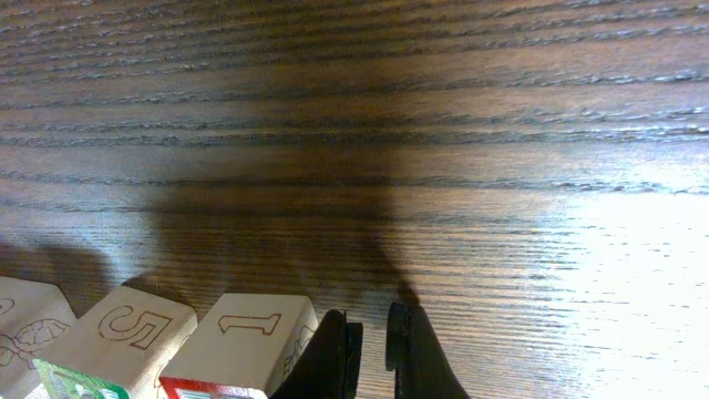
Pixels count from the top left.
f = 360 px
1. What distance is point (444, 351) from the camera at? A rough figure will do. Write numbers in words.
ten centimetres
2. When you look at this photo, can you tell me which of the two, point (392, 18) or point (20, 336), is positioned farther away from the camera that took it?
point (20, 336)
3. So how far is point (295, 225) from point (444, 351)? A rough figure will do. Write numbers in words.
six centimetres
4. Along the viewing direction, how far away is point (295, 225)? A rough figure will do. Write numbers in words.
nine centimetres
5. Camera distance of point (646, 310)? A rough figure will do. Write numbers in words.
eight centimetres
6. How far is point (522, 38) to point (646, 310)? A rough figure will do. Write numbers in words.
seven centimetres
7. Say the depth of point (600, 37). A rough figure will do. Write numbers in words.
six centimetres
